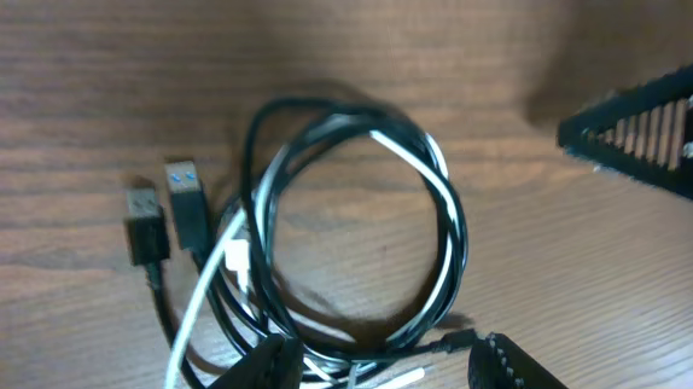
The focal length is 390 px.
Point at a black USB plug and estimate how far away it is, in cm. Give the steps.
Position in the image: (146, 222)
Edge pixels: (139, 189), (152, 262)
Apparent size = sqrt((152 - 139)^2 + (262 - 189)^2) = 74 px
Actual size: about 3.4 cm
Depth = focal length * actual size / apparent size = 390 * 3.4 / 74 = 17.9 cm
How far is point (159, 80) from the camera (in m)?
0.18
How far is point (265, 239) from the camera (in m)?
0.19
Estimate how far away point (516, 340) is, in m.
0.25
